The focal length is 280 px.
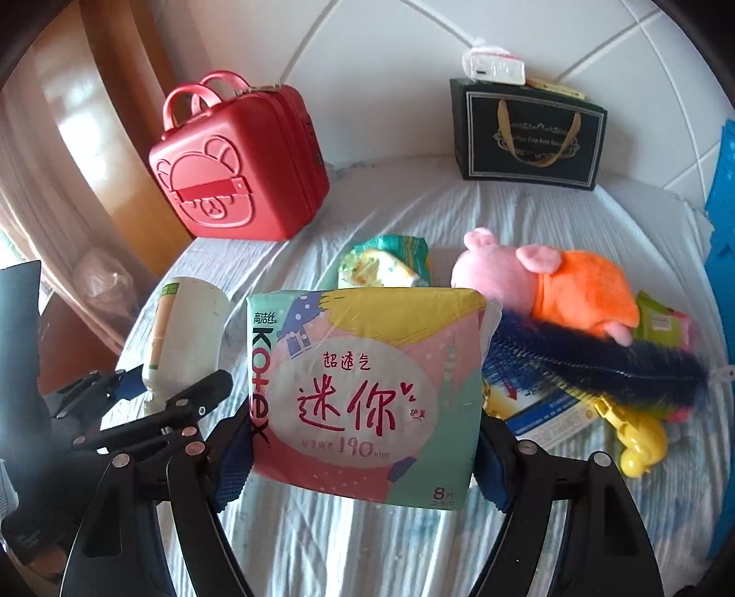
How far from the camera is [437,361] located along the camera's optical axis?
0.271ft

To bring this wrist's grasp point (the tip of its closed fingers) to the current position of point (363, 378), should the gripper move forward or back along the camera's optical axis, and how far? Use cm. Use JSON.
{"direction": "back", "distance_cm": 4.4}

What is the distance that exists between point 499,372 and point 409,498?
0.539ft

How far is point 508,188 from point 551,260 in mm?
293

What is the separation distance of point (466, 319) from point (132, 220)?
910mm

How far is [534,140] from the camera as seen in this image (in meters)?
0.337

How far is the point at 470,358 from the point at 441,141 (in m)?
0.561

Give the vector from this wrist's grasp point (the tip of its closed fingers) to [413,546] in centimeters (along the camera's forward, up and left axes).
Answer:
(3.7, -15.0, -3.8)

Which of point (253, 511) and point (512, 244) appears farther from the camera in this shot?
point (512, 244)

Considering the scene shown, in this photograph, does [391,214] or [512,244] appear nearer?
[512,244]

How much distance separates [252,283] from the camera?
37.9 cm

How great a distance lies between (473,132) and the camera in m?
0.359

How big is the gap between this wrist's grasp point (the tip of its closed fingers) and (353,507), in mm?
141

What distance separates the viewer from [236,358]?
309 millimetres

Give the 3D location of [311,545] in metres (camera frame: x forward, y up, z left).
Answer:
(0.178, -0.198, 0.044)

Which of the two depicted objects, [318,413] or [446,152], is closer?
[318,413]

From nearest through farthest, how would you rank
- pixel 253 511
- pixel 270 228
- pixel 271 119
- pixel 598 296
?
pixel 598 296
pixel 253 511
pixel 271 119
pixel 270 228

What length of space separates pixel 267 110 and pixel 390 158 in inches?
13.34

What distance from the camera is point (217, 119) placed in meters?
0.245

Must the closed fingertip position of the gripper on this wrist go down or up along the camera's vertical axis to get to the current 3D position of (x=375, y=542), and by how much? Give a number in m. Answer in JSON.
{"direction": "down", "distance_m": 0.149}

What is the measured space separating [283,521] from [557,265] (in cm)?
31.9

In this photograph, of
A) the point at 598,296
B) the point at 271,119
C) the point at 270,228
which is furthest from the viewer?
the point at 270,228

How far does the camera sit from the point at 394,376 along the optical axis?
3.29 inches

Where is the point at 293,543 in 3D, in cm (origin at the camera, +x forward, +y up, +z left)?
(18.0, -20.1, 6.1)

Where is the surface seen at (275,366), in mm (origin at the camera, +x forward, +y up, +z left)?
(92, -18, 30)

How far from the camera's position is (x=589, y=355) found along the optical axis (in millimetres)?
171

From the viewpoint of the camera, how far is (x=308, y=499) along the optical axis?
20.5 cm
